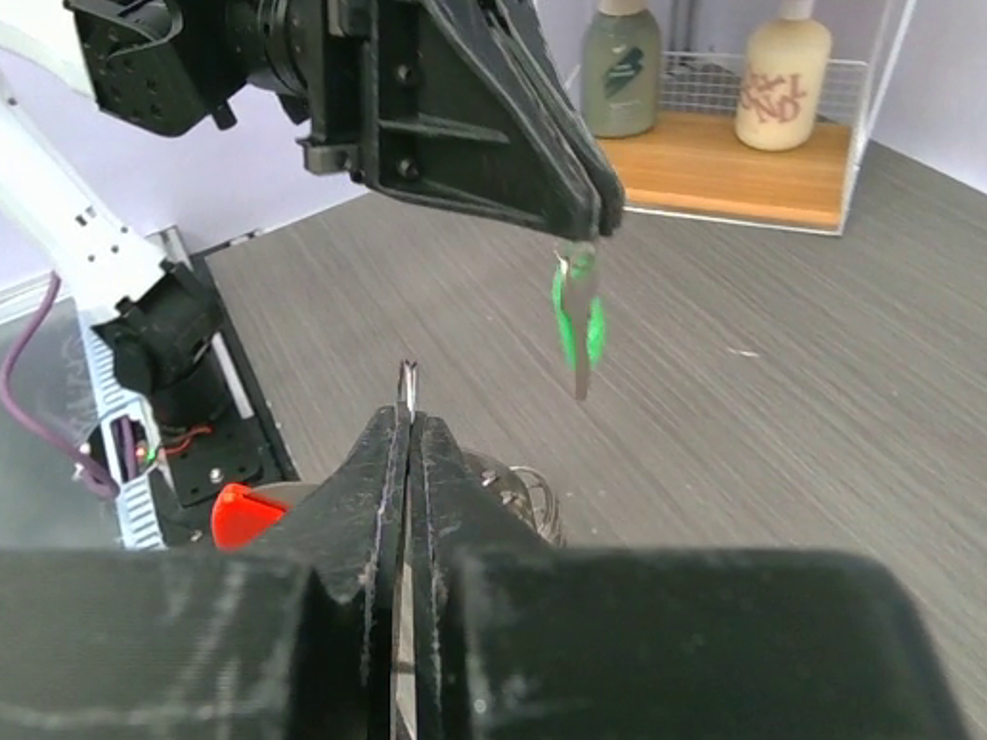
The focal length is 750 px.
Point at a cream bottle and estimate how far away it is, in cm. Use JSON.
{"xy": [790, 48], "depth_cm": 71.9}
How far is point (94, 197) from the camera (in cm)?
53.5
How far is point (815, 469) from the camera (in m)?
0.533
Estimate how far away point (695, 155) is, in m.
0.807
